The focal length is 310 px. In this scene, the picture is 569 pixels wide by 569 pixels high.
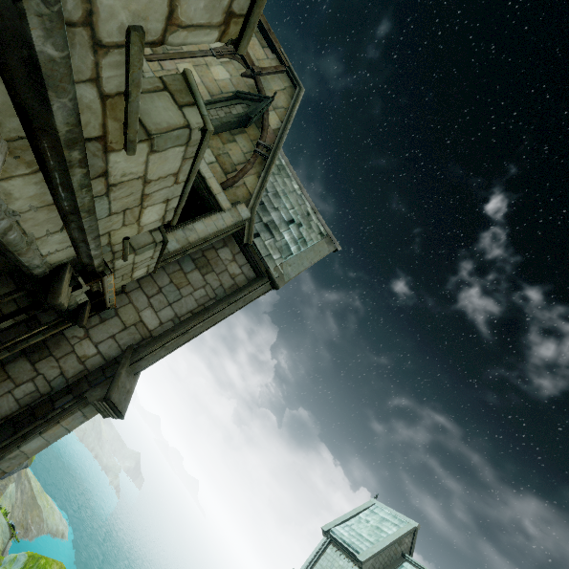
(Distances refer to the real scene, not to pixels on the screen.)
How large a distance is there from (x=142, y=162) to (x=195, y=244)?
642 cm

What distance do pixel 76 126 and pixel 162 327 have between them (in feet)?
24.7

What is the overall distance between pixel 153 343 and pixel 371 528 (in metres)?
28.7

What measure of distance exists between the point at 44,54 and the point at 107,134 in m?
0.99

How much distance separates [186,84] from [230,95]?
9.68 meters

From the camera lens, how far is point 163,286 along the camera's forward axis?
357 inches

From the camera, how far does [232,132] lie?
11.0 m

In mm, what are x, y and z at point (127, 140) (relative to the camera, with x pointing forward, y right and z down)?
(2542, -1300, -1199)

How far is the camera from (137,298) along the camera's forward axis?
28.5 ft

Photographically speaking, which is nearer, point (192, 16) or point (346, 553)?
point (192, 16)

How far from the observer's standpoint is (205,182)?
9.77 meters

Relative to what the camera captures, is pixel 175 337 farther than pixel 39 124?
Yes

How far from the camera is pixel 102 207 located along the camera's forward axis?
11.4 feet

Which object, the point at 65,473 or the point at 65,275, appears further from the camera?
the point at 65,473

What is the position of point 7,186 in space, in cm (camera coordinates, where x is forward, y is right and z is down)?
(236, -211, -75)

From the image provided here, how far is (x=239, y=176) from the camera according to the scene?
34.6ft

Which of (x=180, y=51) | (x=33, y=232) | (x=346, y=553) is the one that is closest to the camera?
(x=33, y=232)

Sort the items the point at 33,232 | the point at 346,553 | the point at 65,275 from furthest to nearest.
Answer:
the point at 346,553, the point at 65,275, the point at 33,232

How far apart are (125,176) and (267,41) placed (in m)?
13.2

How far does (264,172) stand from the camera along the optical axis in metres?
11.0

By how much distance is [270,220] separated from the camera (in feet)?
38.8

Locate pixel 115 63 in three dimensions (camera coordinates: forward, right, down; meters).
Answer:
(1.86, -1.03, -1.35)

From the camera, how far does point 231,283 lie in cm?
1005
